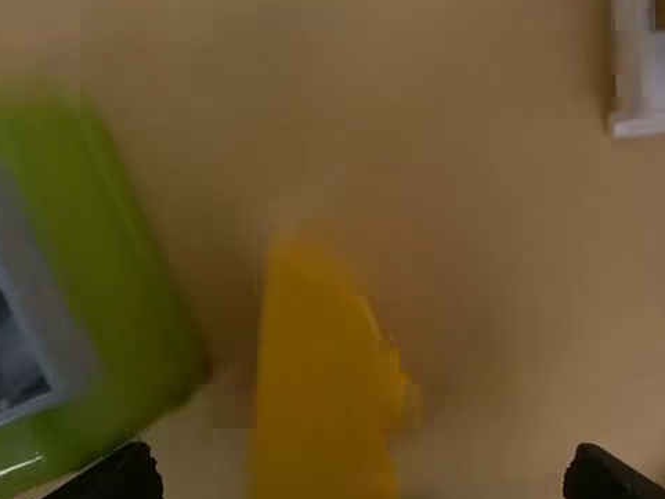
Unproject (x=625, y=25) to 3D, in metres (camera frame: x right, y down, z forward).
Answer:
(0.055, -0.042, 0.100)

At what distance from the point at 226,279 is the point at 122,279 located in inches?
0.80

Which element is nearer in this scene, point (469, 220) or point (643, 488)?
point (643, 488)

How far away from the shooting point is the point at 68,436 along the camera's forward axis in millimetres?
81

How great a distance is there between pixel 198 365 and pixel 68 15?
0.072m

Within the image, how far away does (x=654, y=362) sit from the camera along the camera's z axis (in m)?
0.109

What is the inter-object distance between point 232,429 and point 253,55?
0.076m

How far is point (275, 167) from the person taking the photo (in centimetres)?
10.9

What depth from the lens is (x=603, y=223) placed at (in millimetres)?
107

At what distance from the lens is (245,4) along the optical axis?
106mm

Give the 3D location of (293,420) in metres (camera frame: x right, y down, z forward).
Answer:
(-0.006, 0.027, 0.083)

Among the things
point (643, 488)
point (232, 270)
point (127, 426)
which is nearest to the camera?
point (643, 488)

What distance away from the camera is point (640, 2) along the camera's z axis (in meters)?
0.096

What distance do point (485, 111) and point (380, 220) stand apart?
0.030 metres

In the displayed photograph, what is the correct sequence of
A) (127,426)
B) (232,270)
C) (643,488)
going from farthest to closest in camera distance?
(232,270) → (127,426) → (643,488)

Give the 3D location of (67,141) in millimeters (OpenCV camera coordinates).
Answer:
(-47, -19, 99)

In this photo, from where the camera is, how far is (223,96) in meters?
0.108

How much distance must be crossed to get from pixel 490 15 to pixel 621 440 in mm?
92

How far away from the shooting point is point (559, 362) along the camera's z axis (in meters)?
0.110

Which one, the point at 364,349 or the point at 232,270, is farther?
the point at 232,270

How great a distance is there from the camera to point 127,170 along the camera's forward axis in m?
0.110

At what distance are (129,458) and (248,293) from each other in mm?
39

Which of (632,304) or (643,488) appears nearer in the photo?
(643,488)
